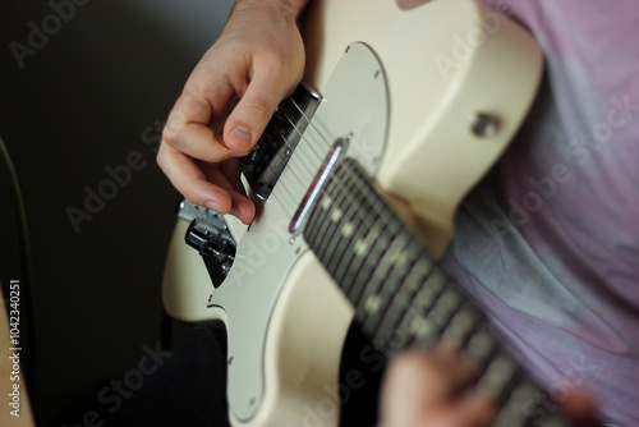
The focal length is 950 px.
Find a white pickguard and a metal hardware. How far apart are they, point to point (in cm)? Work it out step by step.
White pickguard: pixel (271, 228), depth: about 63.2 cm
Metal hardware: pixel (317, 184), depth: about 58.8 cm
Difference in the image plane: about 4.1 cm
Depth difference = 63.2 - 58.8 = 4.4 cm
Distance = sqrt(difference in the image plane^2 + depth difference^2) = sqrt(4.1^2 + 4.4^2) = 6.0 cm
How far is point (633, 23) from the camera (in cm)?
51.8
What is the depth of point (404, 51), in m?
0.555
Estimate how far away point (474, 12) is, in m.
0.514
